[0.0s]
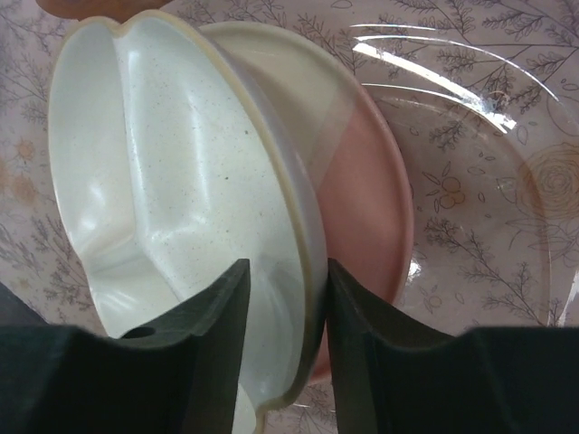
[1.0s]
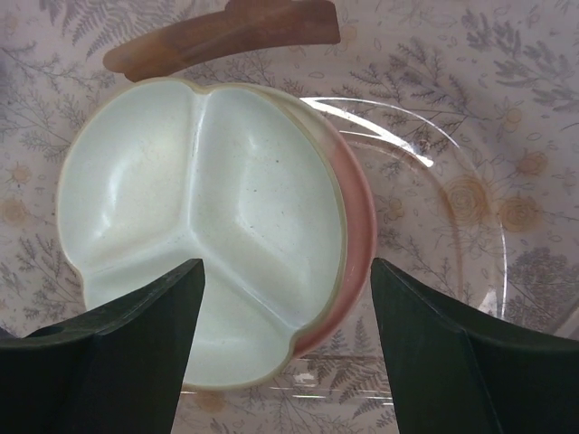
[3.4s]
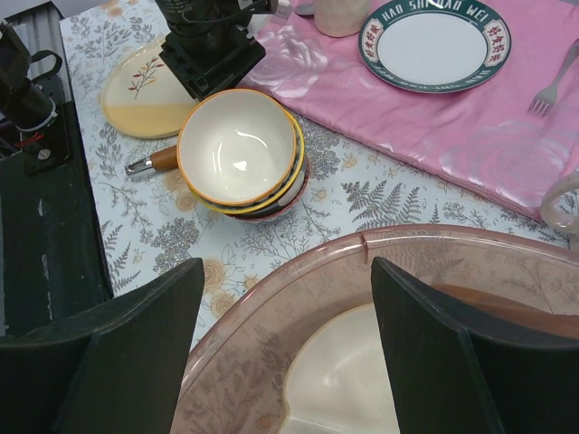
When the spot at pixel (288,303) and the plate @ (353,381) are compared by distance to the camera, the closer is the spot at pixel (288,303).
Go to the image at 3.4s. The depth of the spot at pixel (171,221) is 44.0 cm.
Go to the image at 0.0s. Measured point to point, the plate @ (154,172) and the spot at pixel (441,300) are 18.1 cm apart.
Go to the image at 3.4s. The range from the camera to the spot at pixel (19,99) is 48.1 cm.
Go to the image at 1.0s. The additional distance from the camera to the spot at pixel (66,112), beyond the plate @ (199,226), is 7.6 cm.
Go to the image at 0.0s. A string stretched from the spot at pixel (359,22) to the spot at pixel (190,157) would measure 12.1 cm.
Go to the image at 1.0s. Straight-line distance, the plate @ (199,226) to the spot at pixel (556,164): 26.2 cm.
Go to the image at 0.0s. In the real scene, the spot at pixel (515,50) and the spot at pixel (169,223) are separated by 19.6 cm, point to point.
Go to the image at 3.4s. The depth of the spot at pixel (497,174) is 38.9 cm.
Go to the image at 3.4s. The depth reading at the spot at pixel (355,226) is 40.4 cm.
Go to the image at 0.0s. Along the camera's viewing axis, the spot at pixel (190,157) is 16.7 cm out.
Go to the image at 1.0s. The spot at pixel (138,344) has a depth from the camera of 8.6 cm.
